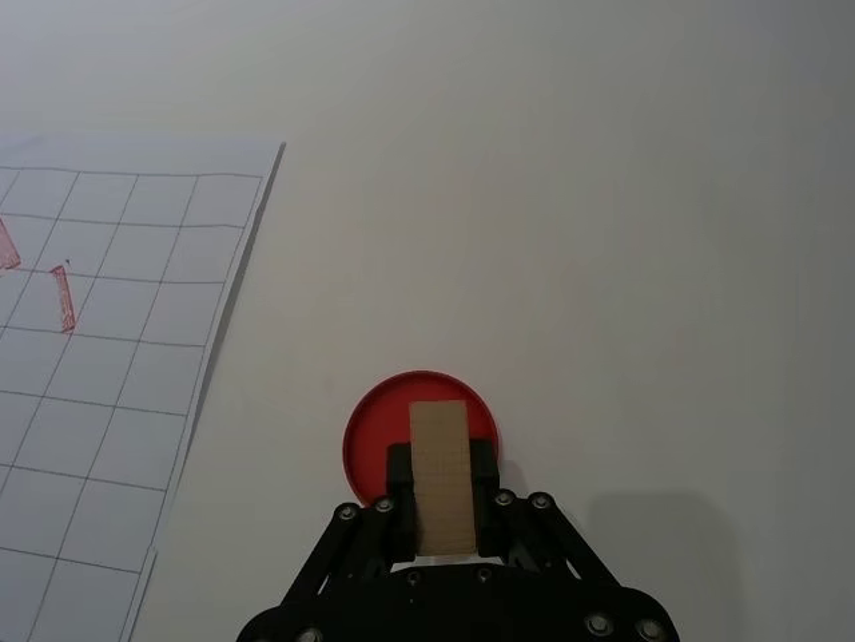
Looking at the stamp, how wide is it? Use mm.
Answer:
approximately 17 mm
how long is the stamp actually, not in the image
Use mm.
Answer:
approximately 46 mm
